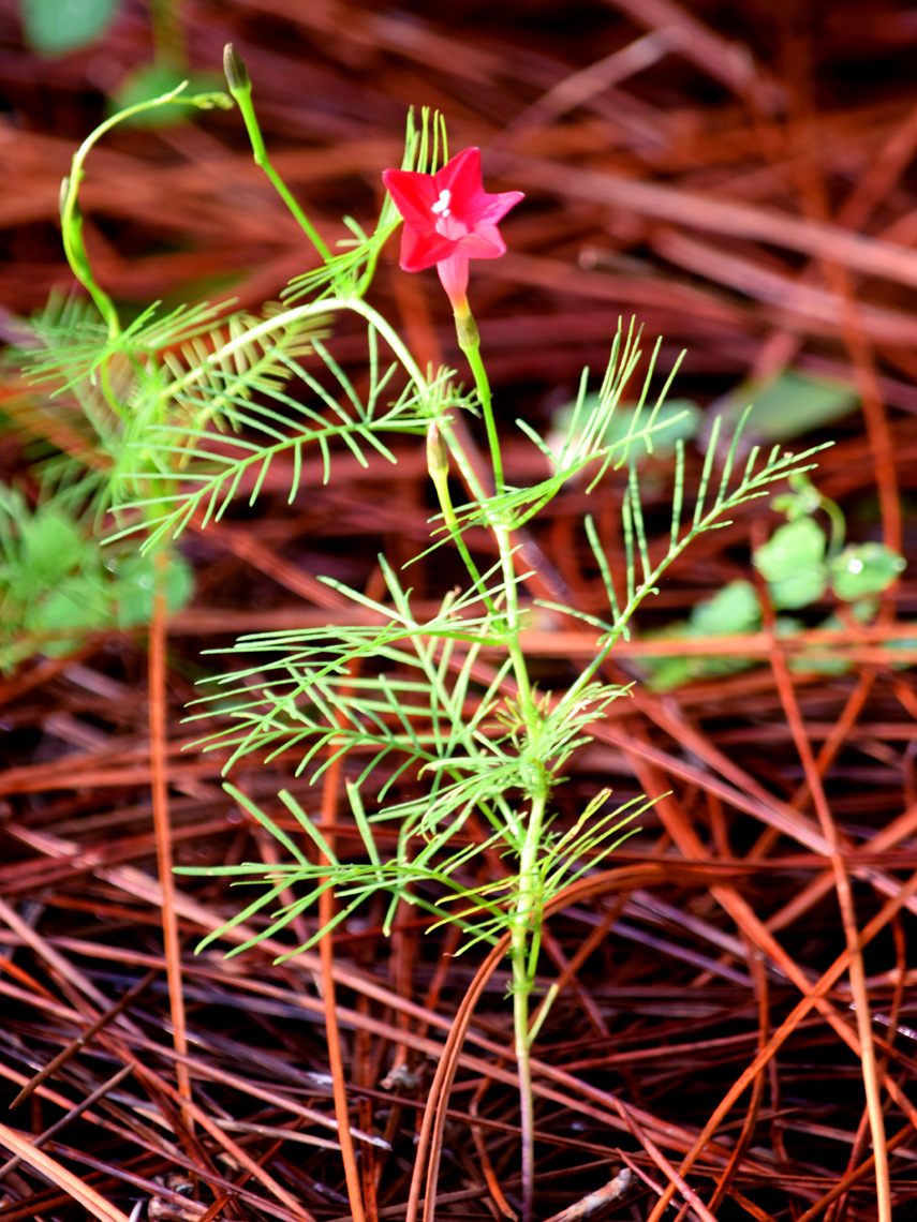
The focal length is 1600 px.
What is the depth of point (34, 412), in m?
0.383
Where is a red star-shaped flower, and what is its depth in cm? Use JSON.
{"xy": [448, 220], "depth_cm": 21.2}
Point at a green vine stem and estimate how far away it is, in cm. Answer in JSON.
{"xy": [260, 148], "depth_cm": 22.6}
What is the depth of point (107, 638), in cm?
35.8
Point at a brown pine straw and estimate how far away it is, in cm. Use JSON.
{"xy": [848, 923], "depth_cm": 27.2}
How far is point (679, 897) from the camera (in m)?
0.298
